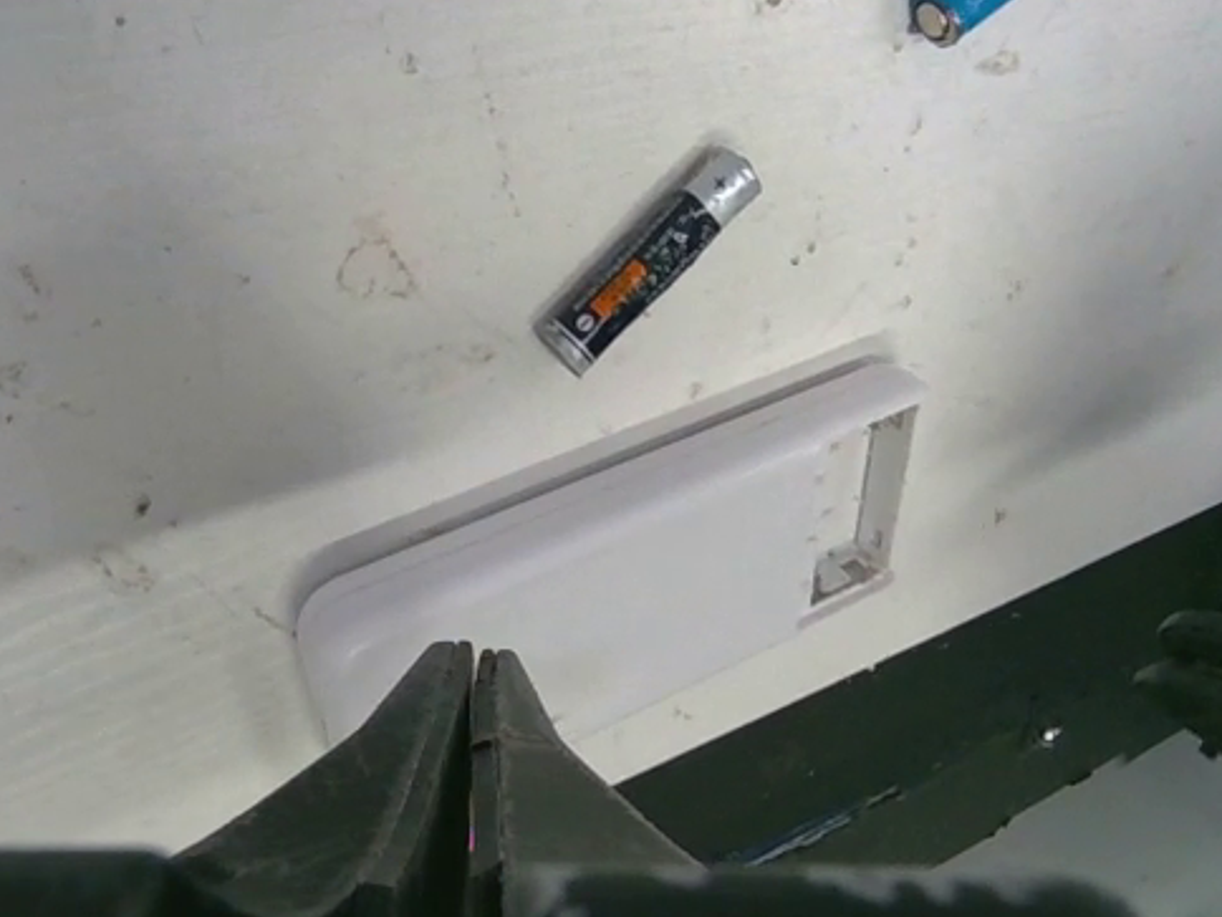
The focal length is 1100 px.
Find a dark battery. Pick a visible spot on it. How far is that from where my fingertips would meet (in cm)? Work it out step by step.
Where the fingertips would meet: at (476, 666), depth ≈ 14.9 cm
Dark battery: at (657, 251), depth ≈ 17.1 cm
Forward = object depth - fingertip depth = 17.1 - 14.9 = 2.2 cm
Right of the fingertips ≈ 2.8 cm
Down from the fingertips ≈ -6.2 cm
Straight-line distance = sqrt(forward^2 + right^2 + down^2) = sqrt(2.2^2 + 2.8^2 + (-6.2)^2) = 7.1 cm
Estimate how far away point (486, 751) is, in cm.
10.3
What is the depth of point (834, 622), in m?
0.273
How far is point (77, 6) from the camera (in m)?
0.122
